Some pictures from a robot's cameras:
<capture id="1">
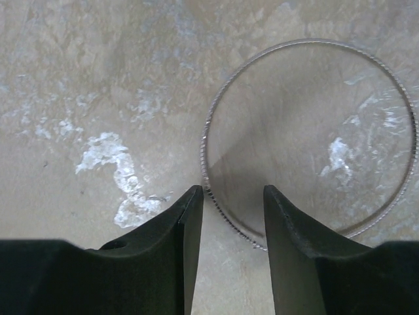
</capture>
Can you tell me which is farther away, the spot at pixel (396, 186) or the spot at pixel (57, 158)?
The spot at pixel (57, 158).

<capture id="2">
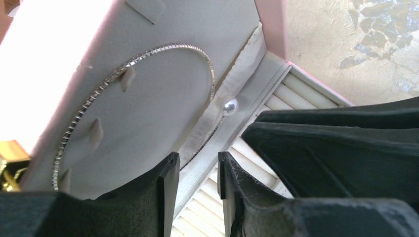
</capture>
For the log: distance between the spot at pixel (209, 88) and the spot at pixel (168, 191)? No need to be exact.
98 mm.

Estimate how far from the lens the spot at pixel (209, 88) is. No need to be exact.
176 mm.

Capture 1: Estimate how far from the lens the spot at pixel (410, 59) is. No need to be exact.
125 mm.

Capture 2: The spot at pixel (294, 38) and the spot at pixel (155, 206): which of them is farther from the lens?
The spot at pixel (294, 38).

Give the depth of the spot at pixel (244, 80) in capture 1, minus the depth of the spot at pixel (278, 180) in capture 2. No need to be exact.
-76 mm.

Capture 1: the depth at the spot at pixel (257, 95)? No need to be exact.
140 mm.

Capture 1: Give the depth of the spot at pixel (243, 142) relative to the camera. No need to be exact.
147 mm.

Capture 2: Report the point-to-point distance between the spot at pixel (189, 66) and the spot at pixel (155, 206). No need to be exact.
82 mm.

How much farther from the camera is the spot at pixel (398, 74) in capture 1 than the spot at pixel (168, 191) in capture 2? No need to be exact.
28 mm.

